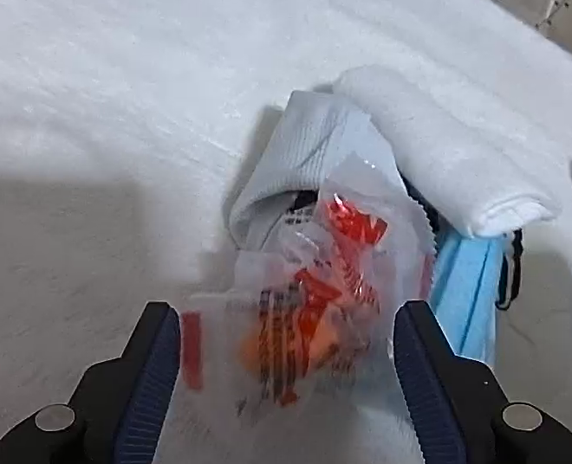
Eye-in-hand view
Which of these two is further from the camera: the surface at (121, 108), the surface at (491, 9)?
the surface at (491, 9)
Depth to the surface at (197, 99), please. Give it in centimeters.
22 cm
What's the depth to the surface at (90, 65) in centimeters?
20 cm
